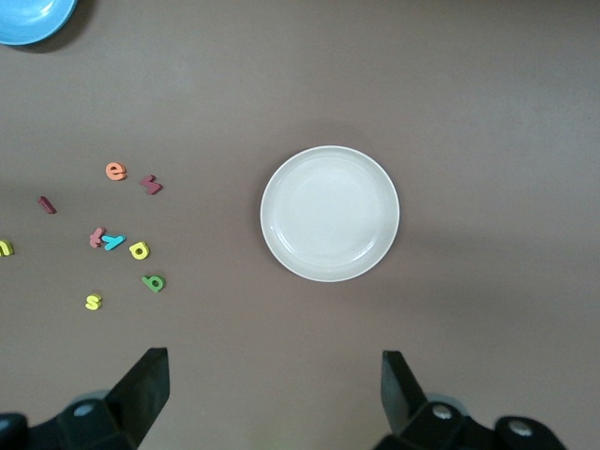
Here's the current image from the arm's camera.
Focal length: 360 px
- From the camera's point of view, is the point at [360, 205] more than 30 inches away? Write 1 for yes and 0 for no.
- 0
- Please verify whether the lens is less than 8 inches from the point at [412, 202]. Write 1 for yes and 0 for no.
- 0
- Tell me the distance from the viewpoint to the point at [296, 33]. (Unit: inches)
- It's 19.3 inches away.
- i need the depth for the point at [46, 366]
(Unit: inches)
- That's 24.5 inches.
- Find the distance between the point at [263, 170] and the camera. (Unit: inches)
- It's roughly 21.0 inches from the lens.
